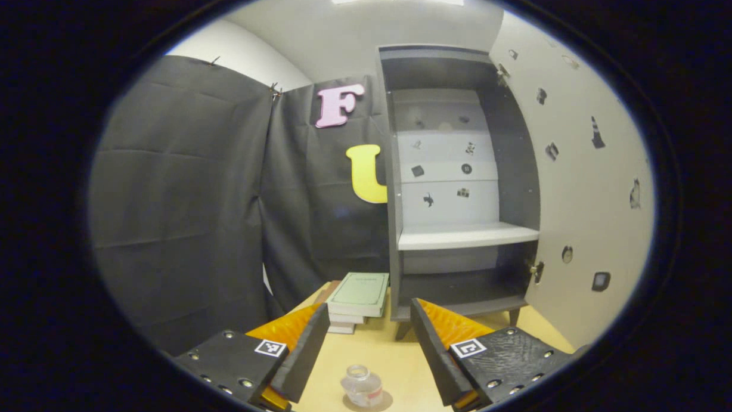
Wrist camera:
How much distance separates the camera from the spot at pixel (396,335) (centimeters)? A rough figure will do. About 46 cm
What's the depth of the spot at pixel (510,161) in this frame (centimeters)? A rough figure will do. About 46 cm
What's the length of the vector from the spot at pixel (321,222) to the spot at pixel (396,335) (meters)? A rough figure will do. About 0.67 m
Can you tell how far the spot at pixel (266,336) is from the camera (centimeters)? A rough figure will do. About 8 cm
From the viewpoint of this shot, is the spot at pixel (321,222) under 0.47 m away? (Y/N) N
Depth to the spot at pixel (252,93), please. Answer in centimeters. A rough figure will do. About 86 cm
